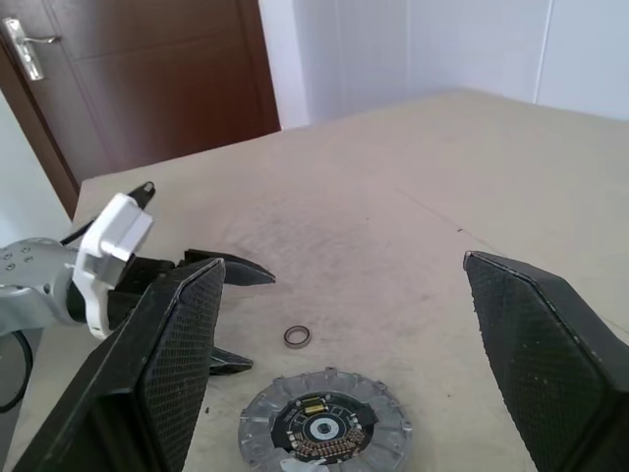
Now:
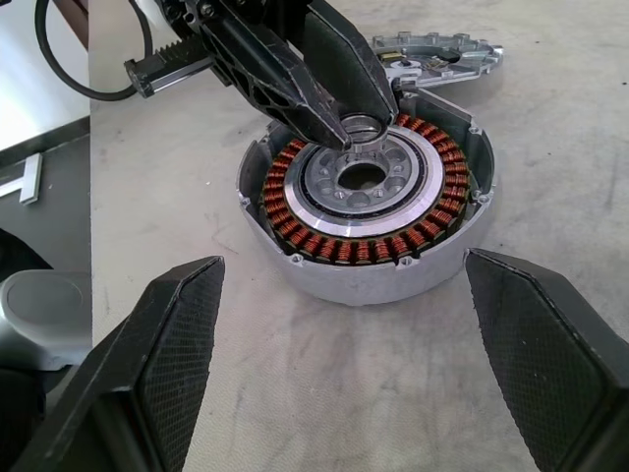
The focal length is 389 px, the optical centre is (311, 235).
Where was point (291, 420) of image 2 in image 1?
out of view
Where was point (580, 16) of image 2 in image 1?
hidden
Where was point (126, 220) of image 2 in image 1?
out of view
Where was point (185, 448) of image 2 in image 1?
on the gripper
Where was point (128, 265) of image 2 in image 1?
out of view
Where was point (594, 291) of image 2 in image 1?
out of view
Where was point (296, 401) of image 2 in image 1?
out of view
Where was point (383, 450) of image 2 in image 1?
out of view
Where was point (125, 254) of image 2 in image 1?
out of view
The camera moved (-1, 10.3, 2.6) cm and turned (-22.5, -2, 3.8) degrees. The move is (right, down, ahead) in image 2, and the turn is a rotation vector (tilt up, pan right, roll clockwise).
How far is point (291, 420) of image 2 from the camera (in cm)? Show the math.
In image 1: out of view, so can't triangulate
Estimated depth ≈ 12.4 cm
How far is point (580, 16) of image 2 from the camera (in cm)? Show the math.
In image 1: hidden, so can't triangulate
Estimated depth ≈ 20.9 cm
